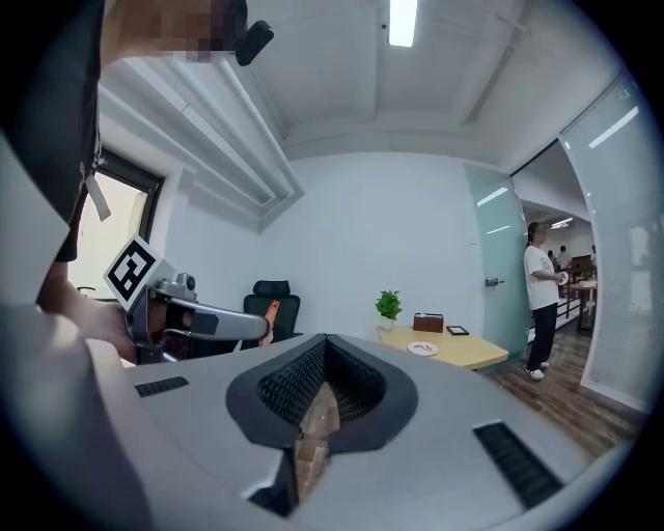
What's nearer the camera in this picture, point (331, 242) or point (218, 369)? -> point (218, 369)
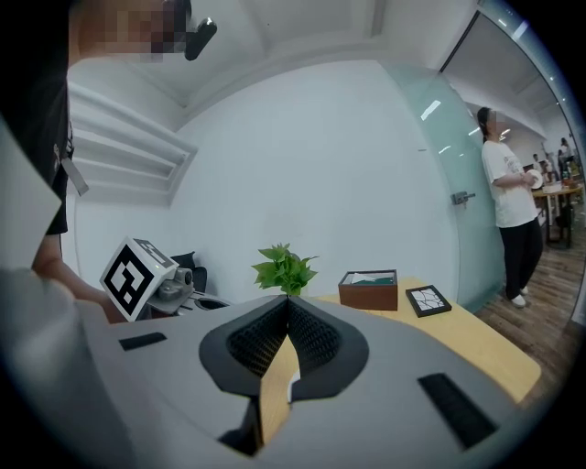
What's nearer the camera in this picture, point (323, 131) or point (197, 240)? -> point (323, 131)
